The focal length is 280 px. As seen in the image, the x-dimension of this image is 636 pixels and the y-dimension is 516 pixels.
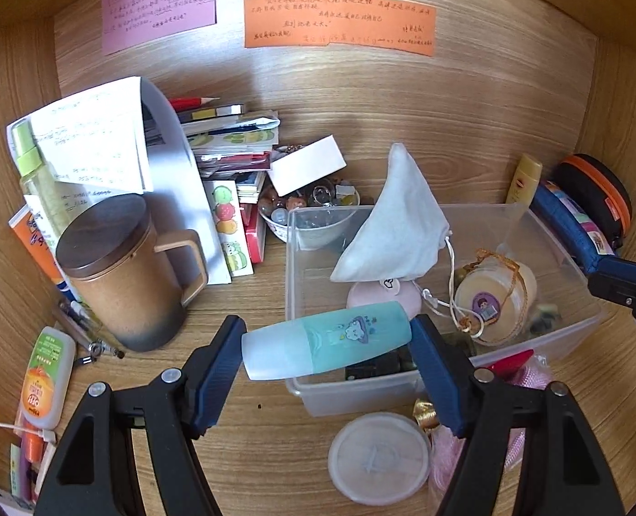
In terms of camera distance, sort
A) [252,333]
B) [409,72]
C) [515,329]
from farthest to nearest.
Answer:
[409,72], [515,329], [252,333]

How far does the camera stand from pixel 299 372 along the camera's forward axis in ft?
0.343

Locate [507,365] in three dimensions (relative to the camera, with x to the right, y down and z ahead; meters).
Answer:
(0.115, 0.067, 0.134)

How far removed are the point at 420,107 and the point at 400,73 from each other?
0.050m

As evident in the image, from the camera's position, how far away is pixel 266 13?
0.201m

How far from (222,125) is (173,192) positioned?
7.6cm

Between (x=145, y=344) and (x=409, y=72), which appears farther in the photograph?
(x=409, y=72)

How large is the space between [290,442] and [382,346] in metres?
0.122

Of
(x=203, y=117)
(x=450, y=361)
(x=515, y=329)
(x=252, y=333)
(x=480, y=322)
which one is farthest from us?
(x=203, y=117)

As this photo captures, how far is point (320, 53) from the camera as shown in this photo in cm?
23.9

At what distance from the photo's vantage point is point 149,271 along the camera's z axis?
0.601 ft

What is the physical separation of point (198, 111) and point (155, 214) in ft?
0.352

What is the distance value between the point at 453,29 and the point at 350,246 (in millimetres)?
288

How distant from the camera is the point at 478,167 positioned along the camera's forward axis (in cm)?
34.2

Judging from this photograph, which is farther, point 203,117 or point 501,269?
point 203,117

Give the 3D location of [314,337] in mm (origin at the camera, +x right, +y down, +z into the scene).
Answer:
(-1, 32, 108)

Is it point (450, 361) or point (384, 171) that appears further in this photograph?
point (384, 171)

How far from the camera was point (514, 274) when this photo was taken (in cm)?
18.2

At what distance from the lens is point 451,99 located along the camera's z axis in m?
0.276

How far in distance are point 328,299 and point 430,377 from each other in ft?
0.589

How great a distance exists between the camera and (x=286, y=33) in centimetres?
21.9

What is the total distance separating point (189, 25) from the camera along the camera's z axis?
0.194m

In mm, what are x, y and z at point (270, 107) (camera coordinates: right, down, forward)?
(-54, -166, 277)
